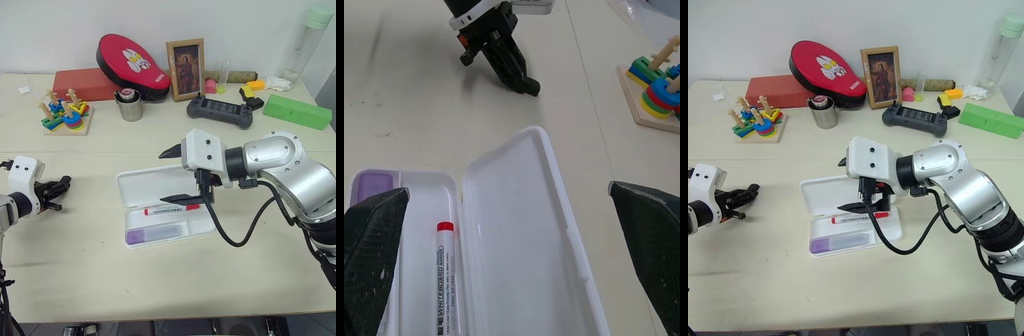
Tell me the distance between the camera and the red marker located at [445, 283].
Answer: 20.5 centimetres.
Tell me the distance from the viewpoint to the purple marker located at [372, 185].
Answer: 21.9 centimetres.
am i right that the spot at [572, 90] is further from camera than the spot at [512, 18]
(yes/no)
Answer: Yes.
So how far away from us is the spot at [550, 220] in this picture?
Answer: 17.7 centimetres.
Can you tell how far the spot at [523, 274] is from the camera?
Answer: 18.4 centimetres.
The spot at [387, 22] is how far from the camera?
Answer: 34.7 centimetres.
